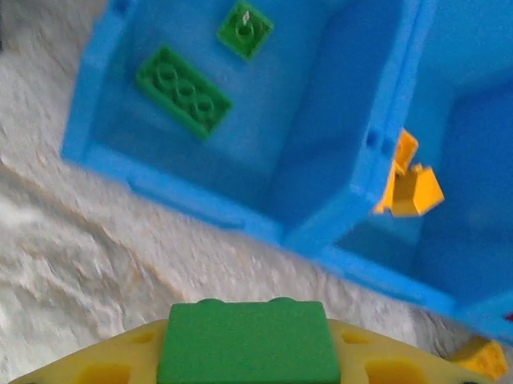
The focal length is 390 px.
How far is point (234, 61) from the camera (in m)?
0.307
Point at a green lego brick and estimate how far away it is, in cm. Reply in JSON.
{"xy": [248, 368], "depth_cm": 6.7}
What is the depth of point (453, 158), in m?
0.357
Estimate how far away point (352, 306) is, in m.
0.328
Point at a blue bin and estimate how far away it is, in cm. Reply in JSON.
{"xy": [289, 172], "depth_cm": 28.2}
